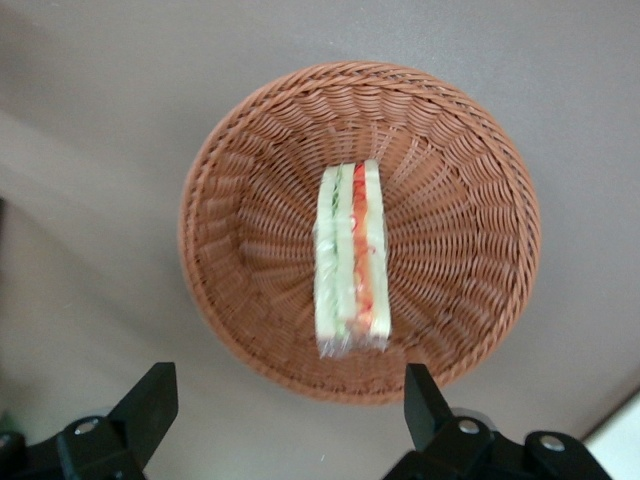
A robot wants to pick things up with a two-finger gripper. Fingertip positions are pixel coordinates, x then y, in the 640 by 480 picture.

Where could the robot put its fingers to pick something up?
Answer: [[294, 289], [412, 308]]

